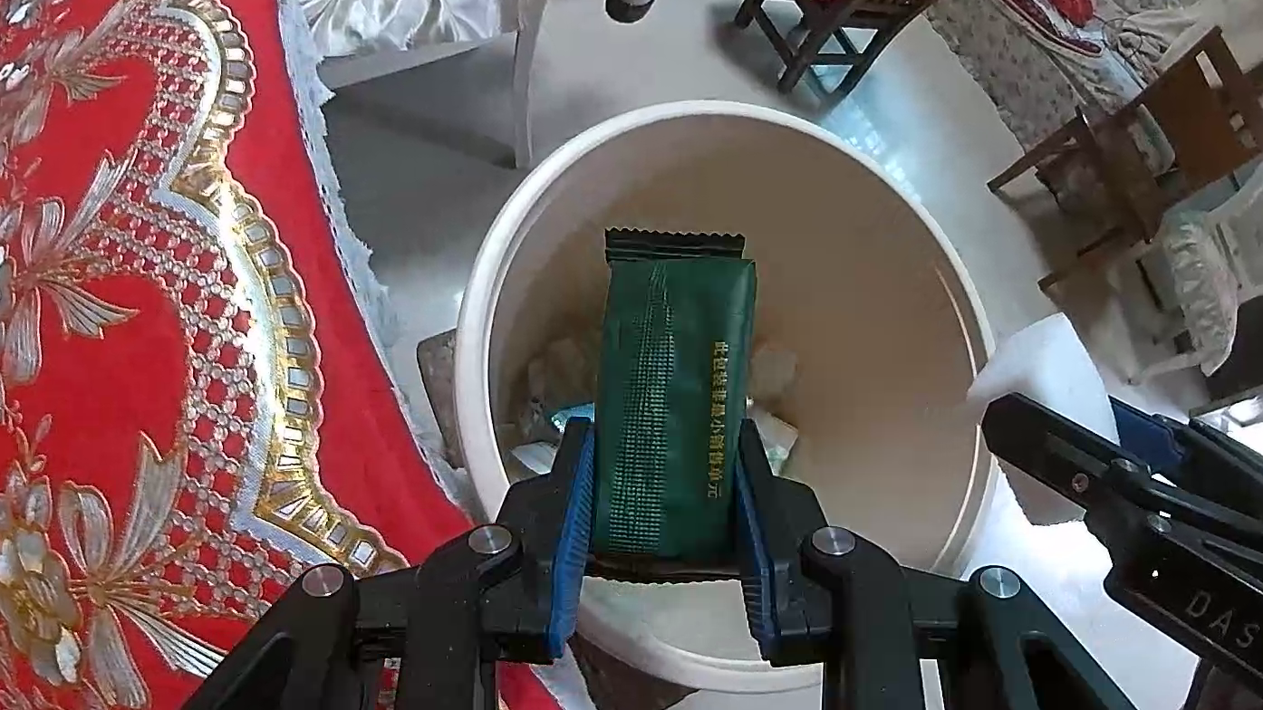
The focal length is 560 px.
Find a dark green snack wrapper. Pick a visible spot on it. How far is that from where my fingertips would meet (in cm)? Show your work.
Where the fingertips would meet: at (658, 449), depth ≈ 13.1 cm
Dark green snack wrapper: at (684, 294), depth ≈ 11.3 cm
Forward = object depth - fingertip depth = 11.3 - 13.1 = -1.8 cm
Right of the fingertips ≈ 0.5 cm
Down from the fingertips ≈ -3.7 cm
Distance = sqrt(forward^2 + right^2 + down^2) = sqrt((-1.8)^2 + 0.5^2 + (-3.7)^2) = 4.1 cm
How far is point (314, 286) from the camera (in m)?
0.144
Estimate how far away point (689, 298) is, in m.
0.113
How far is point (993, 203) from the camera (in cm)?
147.0
